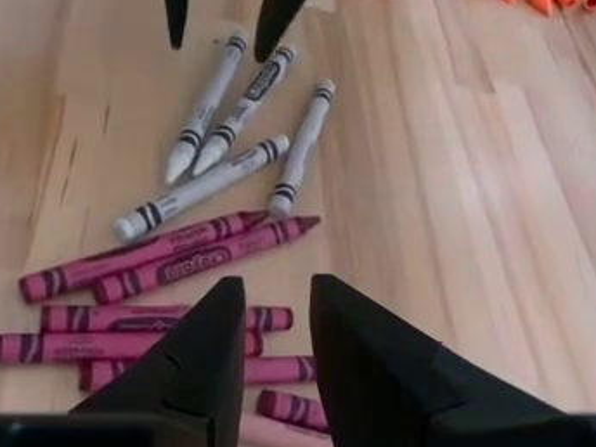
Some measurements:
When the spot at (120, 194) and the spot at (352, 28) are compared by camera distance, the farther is the spot at (352, 28).
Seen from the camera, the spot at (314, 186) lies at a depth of twenty-four centimetres.
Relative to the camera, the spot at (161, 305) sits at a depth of eighteen centimetres.
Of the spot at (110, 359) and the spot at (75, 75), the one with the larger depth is the spot at (75, 75).
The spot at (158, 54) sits twenty-three centimetres from the camera.
